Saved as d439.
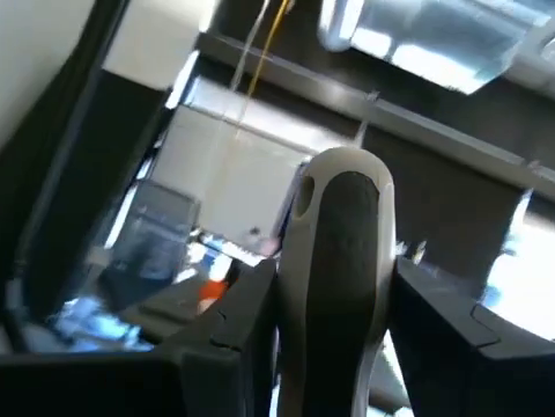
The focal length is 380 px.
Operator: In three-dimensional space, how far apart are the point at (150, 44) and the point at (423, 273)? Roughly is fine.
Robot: 3.3 meters
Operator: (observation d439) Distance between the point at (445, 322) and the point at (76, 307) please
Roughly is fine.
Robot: 3.0 meters
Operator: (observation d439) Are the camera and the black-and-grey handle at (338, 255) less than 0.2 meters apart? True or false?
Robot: true
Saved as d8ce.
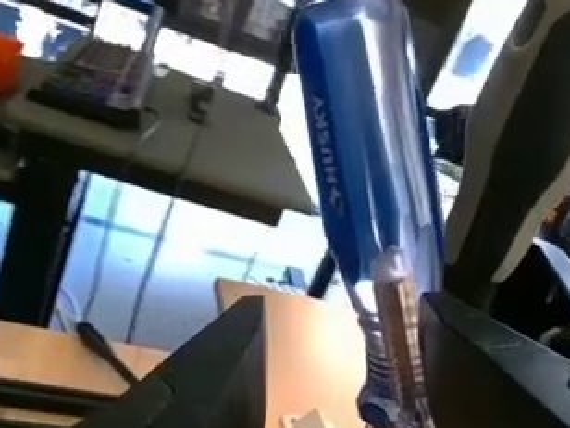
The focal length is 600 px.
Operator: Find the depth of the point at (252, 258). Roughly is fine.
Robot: 2.9 meters
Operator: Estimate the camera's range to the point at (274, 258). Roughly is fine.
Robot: 3.0 meters
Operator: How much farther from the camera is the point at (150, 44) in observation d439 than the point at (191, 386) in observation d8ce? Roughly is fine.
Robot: 2.9 meters
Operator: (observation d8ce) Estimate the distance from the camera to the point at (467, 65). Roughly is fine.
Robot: 3.5 meters
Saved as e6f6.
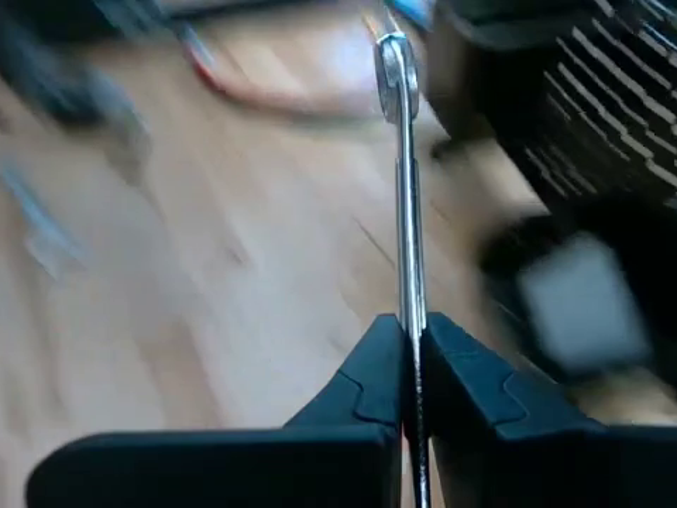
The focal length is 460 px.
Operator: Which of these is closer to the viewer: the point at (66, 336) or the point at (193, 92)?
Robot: the point at (66, 336)
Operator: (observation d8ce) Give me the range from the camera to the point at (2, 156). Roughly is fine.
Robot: 0.8 meters
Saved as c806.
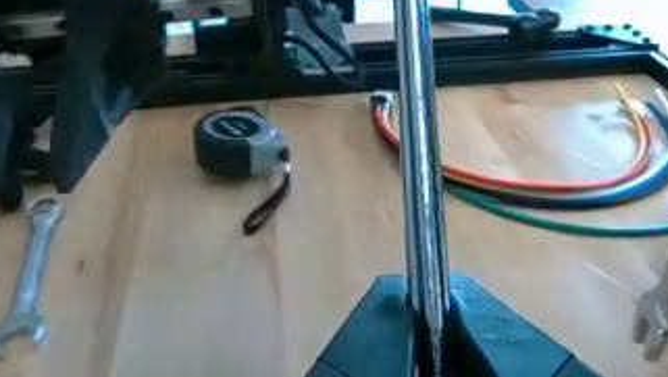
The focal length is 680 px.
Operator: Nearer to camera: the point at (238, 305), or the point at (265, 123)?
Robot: the point at (238, 305)
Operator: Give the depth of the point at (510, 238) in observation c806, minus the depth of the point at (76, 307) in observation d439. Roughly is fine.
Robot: -2.2 meters
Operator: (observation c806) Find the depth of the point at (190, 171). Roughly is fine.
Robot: 0.5 meters
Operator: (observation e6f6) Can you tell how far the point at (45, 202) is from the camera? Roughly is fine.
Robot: 0.4 meters
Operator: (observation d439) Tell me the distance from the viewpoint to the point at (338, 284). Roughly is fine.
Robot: 0.1 meters
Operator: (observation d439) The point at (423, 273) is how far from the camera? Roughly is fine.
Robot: 0.1 meters
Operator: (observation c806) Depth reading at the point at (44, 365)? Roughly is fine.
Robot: 0.3 meters
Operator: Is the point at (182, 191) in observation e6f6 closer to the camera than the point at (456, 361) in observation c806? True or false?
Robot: false
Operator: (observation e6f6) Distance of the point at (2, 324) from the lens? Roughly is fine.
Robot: 0.3 meters
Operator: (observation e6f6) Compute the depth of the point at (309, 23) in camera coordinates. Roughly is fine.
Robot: 0.6 meters
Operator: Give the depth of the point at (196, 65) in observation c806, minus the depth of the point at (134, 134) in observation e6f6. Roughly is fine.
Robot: 0.2 meters
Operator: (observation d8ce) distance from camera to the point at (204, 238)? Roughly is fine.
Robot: 3.0 meters
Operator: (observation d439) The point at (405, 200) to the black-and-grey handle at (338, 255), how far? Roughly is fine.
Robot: 3.4 meters
